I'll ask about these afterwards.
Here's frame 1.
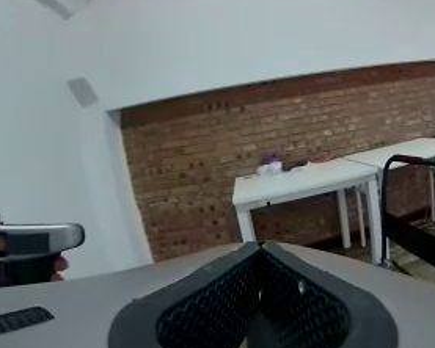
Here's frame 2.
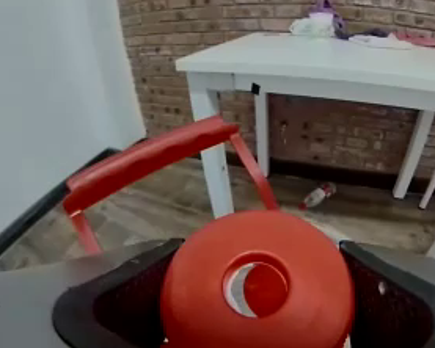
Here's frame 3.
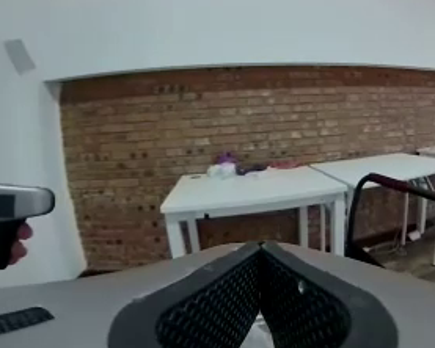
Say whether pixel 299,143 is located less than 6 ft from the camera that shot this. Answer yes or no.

yes

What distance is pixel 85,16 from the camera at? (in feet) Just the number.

4

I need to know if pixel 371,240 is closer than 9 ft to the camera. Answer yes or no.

yes

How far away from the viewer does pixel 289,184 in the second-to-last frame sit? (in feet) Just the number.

4

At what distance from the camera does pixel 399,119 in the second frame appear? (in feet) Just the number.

3

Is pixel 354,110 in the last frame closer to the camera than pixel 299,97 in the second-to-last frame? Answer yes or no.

no

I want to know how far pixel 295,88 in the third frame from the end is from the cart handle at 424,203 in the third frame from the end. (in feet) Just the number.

5

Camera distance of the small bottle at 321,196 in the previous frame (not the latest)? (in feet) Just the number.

3

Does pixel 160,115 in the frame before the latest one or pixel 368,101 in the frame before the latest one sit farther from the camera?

pixel 160,115 in the frame before the latest one

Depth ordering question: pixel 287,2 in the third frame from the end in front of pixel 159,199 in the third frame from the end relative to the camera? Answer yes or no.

yes

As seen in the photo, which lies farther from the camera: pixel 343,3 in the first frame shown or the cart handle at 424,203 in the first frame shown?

cart handle at 424,203 in the first frame shown

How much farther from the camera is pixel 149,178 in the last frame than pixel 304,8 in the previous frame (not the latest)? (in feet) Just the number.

3

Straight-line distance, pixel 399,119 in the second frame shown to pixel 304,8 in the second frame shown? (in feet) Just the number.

2

